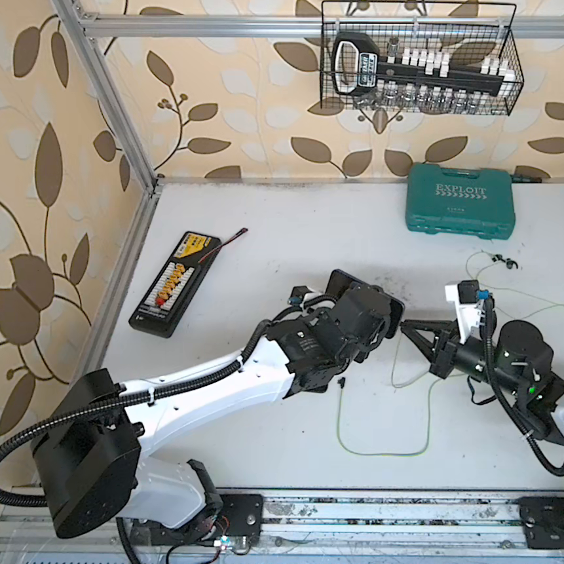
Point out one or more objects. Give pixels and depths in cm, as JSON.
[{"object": "black socket holder rail", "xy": [407, 76], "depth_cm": 84.8}, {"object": "black yellow battery pack", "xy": [163, 307], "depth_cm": 95.7}, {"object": "aluminium base rail", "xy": [547, 538], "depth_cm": 73.7}, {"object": "green plastic tool case", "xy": [481, 204], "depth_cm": 112.7}]
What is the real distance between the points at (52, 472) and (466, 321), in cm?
54.2
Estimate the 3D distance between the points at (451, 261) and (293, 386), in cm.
62.0
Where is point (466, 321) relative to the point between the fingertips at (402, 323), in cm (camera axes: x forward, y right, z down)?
-6.9, 8.9, -1.7
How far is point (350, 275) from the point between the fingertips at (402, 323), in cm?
12.1
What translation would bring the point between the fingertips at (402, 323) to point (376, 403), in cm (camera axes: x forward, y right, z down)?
7.8, -3.8, 16.0
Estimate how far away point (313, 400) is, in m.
0.88
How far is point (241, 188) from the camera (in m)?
1.23
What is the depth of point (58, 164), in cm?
92.2
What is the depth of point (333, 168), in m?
1.25
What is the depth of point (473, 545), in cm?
74.4
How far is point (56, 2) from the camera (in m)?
0.89
